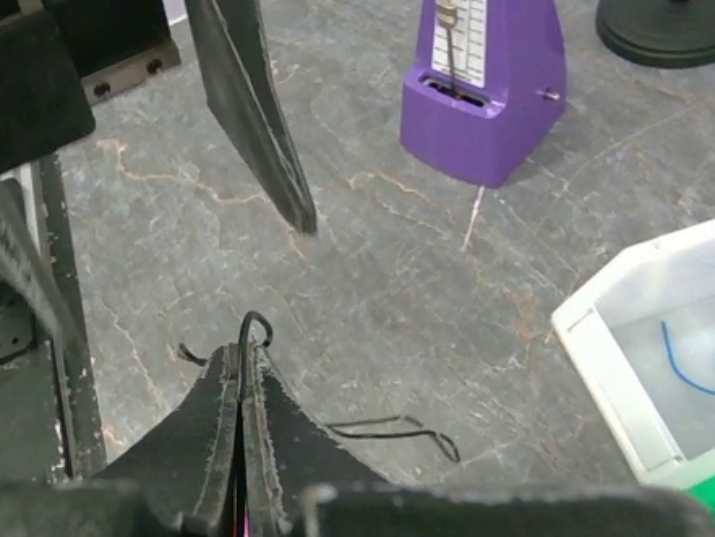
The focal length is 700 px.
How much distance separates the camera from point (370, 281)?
0.52m

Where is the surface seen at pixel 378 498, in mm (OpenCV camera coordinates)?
(1, 11, 34)

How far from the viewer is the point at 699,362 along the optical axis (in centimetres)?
45.0

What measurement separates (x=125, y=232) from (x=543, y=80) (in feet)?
1.15

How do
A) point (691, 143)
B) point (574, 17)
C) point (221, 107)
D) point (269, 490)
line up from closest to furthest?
1. point (269, 490)
2. point (221, 107)
3. point (691, 143)
4. point (574, 17)

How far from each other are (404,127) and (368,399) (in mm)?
218

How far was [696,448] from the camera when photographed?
1.385 ft

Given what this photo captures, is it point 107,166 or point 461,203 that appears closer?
point 461,203

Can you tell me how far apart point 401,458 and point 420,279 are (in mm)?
130

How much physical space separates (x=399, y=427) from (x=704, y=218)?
0.811ft

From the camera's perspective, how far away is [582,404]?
44.9cm

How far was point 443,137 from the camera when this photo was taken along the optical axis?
1.761 ft

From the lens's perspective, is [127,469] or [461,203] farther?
[461,203]

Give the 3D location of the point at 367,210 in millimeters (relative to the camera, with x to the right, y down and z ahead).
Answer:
(5, -45, 555)

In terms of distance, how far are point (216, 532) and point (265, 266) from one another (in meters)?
0.49

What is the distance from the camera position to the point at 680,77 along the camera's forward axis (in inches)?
22.61

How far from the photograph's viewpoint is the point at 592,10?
62.8 centimetres

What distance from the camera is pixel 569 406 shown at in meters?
0.45

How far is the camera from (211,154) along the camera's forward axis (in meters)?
0.61

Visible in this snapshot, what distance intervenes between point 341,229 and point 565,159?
173mm

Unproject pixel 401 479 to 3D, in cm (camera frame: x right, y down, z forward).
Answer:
(2.5, 13.0, 44.0)

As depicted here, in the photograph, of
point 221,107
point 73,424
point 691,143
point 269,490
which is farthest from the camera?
point 691,143

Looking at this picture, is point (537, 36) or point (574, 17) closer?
point (537, 36)
